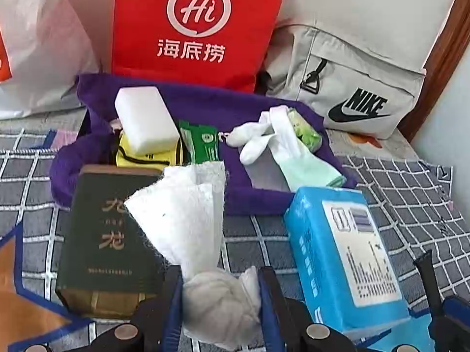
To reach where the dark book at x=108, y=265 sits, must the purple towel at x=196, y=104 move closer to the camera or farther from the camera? closer
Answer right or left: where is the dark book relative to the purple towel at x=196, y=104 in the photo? left
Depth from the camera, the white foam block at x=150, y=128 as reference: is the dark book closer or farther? closer
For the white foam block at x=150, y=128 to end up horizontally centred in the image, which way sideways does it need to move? right
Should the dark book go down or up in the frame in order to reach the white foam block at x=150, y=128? up
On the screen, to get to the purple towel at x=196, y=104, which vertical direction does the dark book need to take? up
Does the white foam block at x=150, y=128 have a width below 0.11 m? yes
